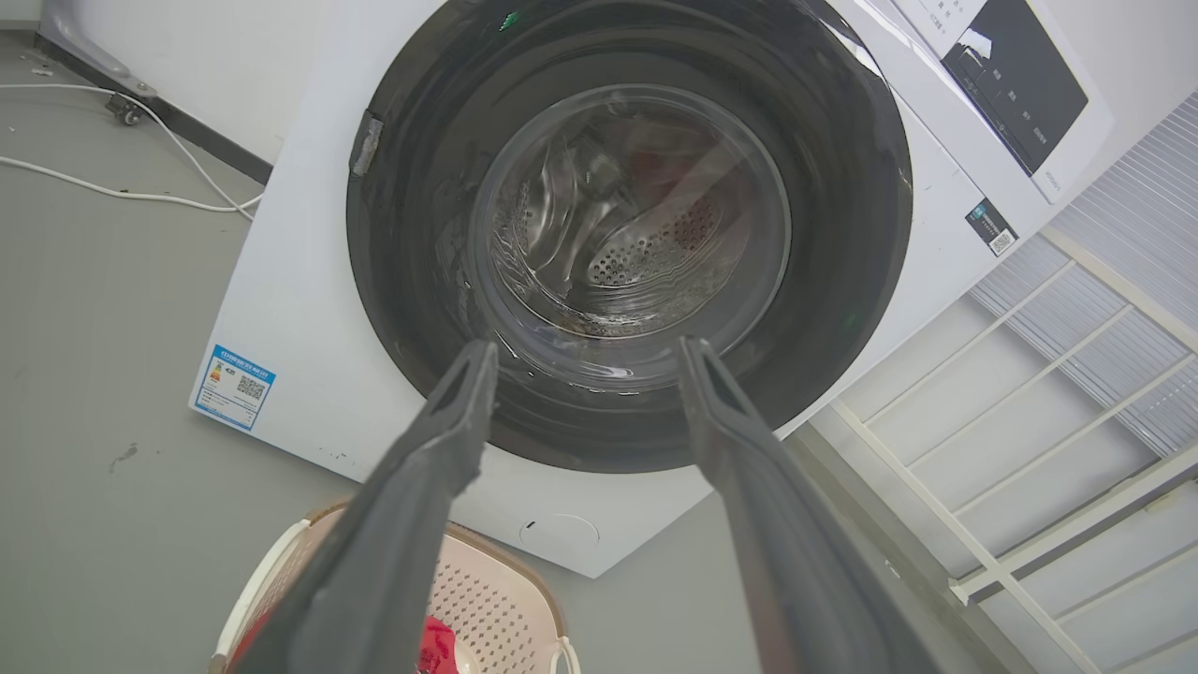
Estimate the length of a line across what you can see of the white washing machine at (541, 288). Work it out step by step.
Actual size: about 75.7 cm
Opposite edges: (228, 288), (967, 288)
Apparent size = 967 - 228 = 739 px
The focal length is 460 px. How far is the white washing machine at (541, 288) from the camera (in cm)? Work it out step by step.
Distance from the camera = focal length * actual size / apparent size = 460 * 75.7 / 739 = 47.1 cm
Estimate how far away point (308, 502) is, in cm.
56.7
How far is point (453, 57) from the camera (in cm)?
33.3
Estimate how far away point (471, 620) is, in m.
0.539
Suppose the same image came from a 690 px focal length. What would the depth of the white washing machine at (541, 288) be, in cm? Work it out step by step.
Distance from the camera = focal length * actual size / apparent size = 690 * 75.7 / 739 = 70.7 cm
